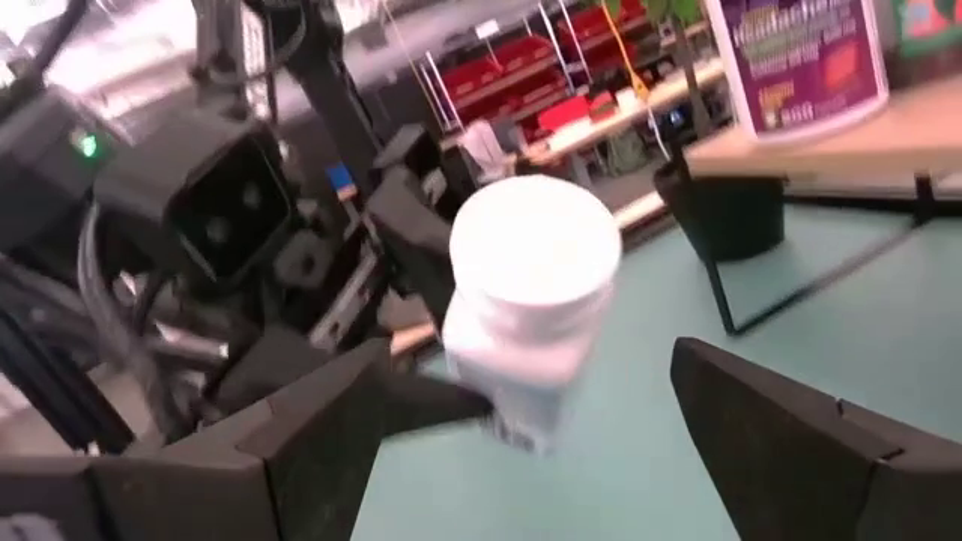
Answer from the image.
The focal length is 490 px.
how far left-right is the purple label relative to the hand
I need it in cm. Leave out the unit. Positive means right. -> +13.4
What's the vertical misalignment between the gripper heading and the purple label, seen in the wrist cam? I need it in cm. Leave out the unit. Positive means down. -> -7.8
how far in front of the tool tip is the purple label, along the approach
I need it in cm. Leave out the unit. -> 14.7
